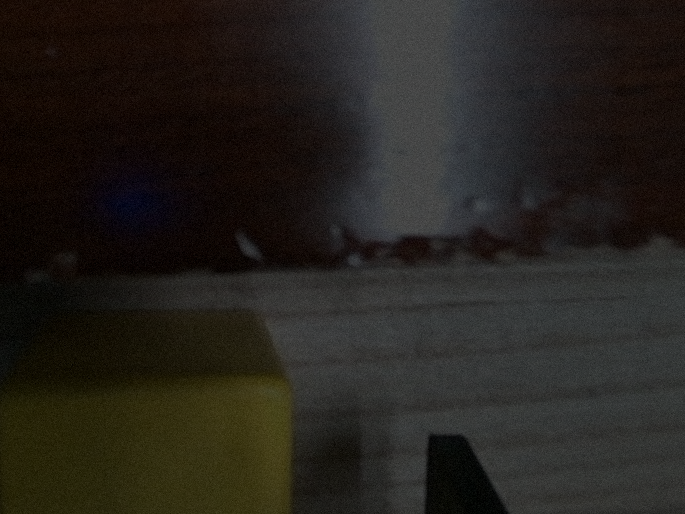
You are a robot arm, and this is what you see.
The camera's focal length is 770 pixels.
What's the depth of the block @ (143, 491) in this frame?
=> 4.9 in
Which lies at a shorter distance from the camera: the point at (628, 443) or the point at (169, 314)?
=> The point at (169, 314)
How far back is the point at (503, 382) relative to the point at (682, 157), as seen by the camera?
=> 3.8 in
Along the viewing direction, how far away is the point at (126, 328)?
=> 6.0 in
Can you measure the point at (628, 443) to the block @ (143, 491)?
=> 5.0 in
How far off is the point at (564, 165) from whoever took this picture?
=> 3.7 in
